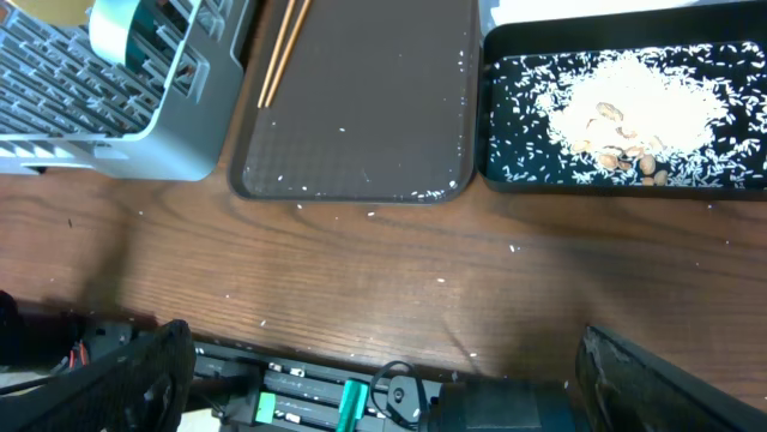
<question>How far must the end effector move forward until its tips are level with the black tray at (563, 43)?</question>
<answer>380 mm</answer>
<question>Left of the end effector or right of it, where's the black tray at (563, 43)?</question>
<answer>right</answer>
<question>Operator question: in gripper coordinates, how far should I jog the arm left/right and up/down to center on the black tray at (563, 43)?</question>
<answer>right: 194 mm, up: 66 mm</answer>
